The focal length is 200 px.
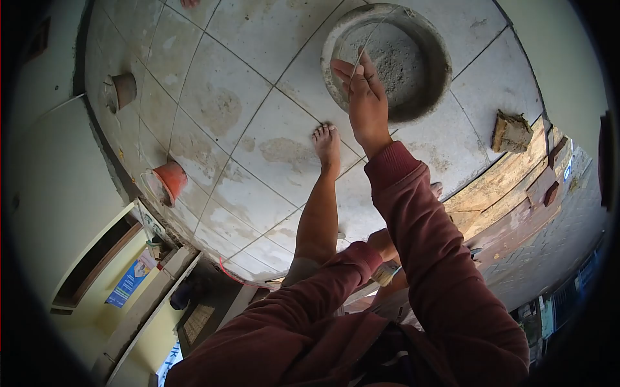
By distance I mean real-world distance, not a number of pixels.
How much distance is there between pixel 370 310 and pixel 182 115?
3.545 feet

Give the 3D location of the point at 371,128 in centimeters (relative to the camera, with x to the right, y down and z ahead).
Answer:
(7.4, -4.2, 23.1)

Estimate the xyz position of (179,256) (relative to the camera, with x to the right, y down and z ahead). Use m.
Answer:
(-1.282, 0.923, 1.467)

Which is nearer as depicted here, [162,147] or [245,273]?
[162,147]

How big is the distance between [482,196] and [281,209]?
0.98m

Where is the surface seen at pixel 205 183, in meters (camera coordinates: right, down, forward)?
(-0.586, 0.117, 0.998)

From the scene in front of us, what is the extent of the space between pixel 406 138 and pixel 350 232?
55.7 cm

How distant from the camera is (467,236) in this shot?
0.79 metres

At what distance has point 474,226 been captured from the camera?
0.75 metres

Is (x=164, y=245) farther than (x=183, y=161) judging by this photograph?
Yes

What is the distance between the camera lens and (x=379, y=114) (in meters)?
0.23

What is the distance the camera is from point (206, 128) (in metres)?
0.80

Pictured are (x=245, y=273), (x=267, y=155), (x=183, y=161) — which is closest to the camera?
(x=267, y=155)

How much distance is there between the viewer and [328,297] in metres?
0.28

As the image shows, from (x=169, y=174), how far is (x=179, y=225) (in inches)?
32.96

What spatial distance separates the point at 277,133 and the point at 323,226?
1.283 feet

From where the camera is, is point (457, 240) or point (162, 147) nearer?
point (457, 240)

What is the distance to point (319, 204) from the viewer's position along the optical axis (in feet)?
1.76

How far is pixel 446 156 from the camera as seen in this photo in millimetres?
600

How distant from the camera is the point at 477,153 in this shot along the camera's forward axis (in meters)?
0.55

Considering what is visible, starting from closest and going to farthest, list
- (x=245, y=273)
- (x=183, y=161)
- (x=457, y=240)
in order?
(x=457, y=240) → (x=183, y=161) → (x=245, y=273)

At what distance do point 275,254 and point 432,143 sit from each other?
1136 millimetres

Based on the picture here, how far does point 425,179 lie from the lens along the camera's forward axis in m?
0.24
